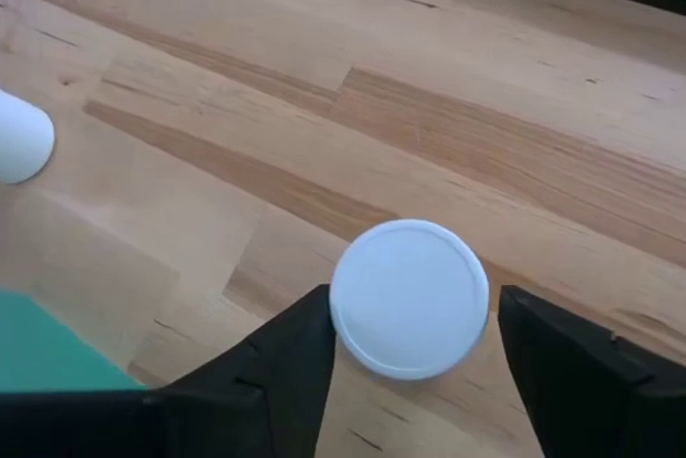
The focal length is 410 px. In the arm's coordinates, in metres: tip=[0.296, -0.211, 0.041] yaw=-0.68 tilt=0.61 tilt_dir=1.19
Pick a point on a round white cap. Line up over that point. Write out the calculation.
Round white cap: at (351, 333)
Spot straight below the gripper: (424, 299)
Offset right in the picture ≈ -0.015 m
Offset up in the picture ≈ -0.008 m
Picture right, in the arm's axes = (cos(yaw), sin(yaw)) = (cos(-0.68), sin(-0.68)) = (0.778, -0.629)
Picture up, in the arm's axes = (-sin(yaw), cos(yaw)) = (0.629, 0.778)
Move = offset right × picture right + offset up × picture up = -0.015 × (0.778, -0.629) + (-0.008) × (0.629, 0.778) = (-0.017, 0.003) m
New position = tip + move = (0.296, -0.211) + (-0.017, 0.003) = (0.279, -0.208) m
Distance to move = √((-0.017)² + 0.003²) = 0.017 m
Lined up before moving (within 0.02 m)? 0.017 < 0.02, so yes
